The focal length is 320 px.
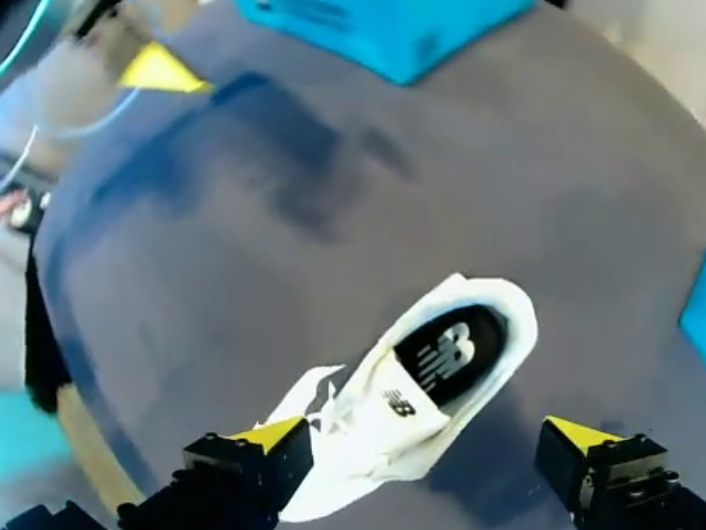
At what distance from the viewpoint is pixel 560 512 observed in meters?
0.20

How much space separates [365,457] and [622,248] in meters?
0.31

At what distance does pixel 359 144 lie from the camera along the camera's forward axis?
319 millimetres

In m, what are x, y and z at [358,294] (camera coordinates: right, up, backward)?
(0.005, -0.026, -0.290)

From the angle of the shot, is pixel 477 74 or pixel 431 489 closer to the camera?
pixel 431 489

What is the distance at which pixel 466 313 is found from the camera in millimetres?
215

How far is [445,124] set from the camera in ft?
1.00

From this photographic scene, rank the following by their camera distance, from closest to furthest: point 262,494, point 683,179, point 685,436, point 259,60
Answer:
1. point 262,494
2. point 685,436
3. point 683,179
4. point 259,60

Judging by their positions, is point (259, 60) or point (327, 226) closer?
point (327, 226)

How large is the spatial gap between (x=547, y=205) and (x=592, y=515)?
11.31 inches

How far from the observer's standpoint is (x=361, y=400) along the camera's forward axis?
183 millimetres

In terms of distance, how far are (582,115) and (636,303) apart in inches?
8.94

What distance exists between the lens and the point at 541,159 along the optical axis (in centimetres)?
27.8

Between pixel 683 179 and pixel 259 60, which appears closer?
pixel 683 179

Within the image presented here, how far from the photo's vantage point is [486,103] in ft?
0.99

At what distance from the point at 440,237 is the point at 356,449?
193 millimetres

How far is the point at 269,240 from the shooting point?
319mm

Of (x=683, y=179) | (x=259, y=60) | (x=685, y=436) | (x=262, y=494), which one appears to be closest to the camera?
(x=262, y=494)

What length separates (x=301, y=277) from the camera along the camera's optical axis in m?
0.30

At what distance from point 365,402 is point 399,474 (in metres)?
0.05

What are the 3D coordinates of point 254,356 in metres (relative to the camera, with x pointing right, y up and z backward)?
(-0.101, -0.086, -0.301)

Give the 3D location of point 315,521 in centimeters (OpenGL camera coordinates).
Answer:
(-5.6, -26.0, -25.7)

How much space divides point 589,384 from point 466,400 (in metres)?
0.16
